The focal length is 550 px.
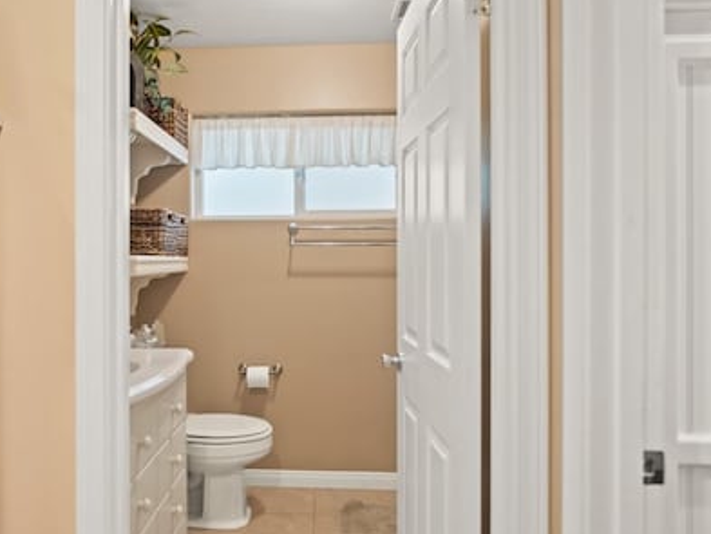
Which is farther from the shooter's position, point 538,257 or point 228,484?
point 228,484

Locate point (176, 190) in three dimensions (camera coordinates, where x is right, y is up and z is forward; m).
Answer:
(-1.04, 0.44, 3.02)

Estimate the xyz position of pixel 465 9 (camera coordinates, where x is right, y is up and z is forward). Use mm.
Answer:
(231, 550, 1171)

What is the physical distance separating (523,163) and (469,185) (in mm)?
129

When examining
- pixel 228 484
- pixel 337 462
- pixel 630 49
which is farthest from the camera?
pixel 337 462

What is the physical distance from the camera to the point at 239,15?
261cm

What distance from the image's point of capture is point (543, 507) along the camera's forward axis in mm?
1088

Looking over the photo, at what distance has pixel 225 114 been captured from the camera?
303 cm

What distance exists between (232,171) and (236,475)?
165cm

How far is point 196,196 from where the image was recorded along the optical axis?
3100 mm

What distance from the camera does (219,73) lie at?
2.98 m

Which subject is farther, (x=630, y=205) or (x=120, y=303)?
(x=120, y=303)

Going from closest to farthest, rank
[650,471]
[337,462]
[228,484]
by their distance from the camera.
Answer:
[650,471] → [228,484] → [337,462]

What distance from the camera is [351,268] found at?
3.09 meters

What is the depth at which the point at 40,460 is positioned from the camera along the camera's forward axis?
42.6 inches

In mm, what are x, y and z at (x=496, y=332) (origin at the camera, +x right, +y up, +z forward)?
(265, -122, 1104)

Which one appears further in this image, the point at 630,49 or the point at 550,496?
the point at 550,496

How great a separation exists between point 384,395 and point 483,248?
2.06 m

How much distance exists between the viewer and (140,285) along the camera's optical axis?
214 cm

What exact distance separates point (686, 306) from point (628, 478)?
36 cm

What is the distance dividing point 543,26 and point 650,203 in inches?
15.7

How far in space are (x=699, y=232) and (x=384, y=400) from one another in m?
2.28

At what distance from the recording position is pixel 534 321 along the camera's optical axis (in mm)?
1078
